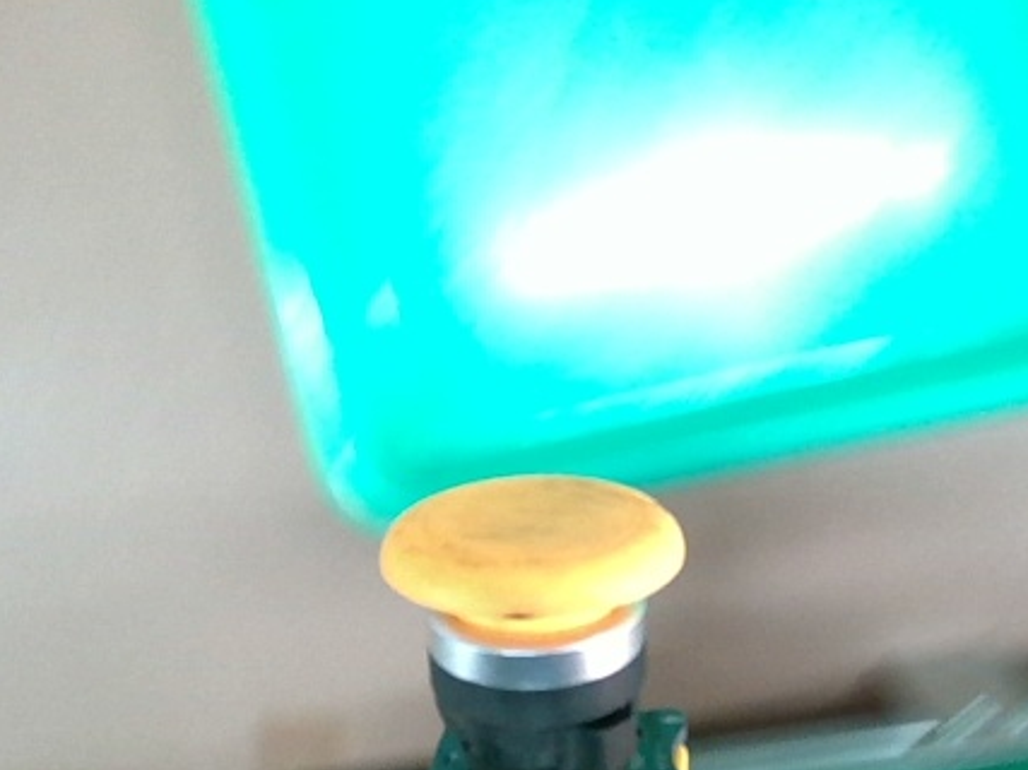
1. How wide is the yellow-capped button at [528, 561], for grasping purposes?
4 cm.
